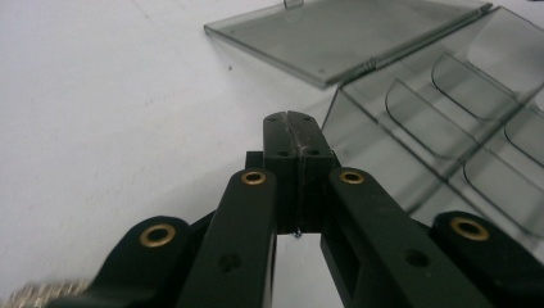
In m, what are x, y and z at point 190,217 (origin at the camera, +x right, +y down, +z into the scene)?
(-0.038, 0.029, 0.128)

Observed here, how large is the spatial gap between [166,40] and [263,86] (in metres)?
0.08

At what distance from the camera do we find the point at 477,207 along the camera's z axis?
15.5 centimetres

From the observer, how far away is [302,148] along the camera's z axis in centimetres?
9.0

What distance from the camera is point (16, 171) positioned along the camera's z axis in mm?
127

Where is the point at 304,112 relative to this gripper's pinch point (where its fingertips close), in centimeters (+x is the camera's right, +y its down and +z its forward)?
(1.6, -2.2, 7.1)

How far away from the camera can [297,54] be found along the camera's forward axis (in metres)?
0.21

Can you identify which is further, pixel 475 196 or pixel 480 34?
pixel 480 34

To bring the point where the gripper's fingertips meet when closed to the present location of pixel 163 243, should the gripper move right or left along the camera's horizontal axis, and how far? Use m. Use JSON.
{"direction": "left", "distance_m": 0.028}

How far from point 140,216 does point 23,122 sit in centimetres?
8.3

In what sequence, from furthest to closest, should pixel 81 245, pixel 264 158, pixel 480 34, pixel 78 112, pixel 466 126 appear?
pixel 480 34
pixel 466 126
pixel 78 112
pixel 81 245
pixel 264 158

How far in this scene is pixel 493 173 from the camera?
0.17 m

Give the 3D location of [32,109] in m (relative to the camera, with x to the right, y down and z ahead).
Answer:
(-0.128, -0.024, 0.148)

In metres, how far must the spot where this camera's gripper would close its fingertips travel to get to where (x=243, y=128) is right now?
0.06

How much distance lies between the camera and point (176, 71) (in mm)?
181

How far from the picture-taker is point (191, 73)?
18.2 cm

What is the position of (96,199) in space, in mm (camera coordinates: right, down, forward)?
(-80, 21, 126)

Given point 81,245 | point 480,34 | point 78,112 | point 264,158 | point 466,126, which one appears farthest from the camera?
point 480,34

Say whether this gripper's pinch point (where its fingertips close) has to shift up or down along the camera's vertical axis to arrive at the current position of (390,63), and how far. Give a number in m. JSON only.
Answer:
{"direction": "up", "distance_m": 0.043}

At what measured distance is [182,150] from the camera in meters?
0.15

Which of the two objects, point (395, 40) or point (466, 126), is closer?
point (466, 126)

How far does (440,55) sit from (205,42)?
6.71 inches

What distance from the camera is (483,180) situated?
16.7 cm

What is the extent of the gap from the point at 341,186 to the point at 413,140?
0.13 metres

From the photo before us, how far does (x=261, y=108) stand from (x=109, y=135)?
8.6cm
